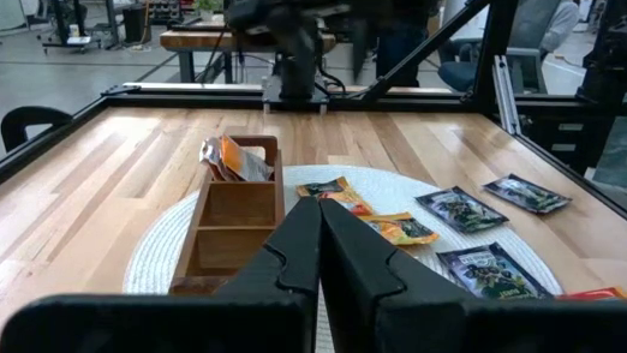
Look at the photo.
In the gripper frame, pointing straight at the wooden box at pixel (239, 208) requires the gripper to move down.
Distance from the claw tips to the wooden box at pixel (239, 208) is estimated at 11.0 inches.
